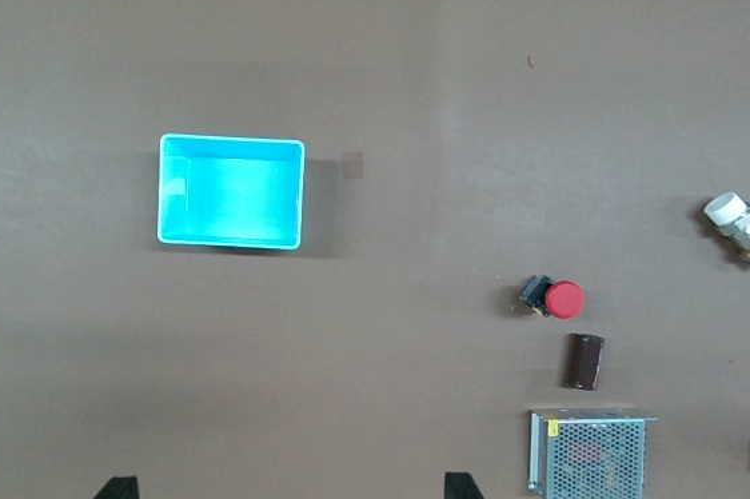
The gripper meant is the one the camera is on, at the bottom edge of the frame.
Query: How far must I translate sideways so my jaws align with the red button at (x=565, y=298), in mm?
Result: right by 253mm
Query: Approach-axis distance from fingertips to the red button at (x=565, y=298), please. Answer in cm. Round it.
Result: roughly 37cm
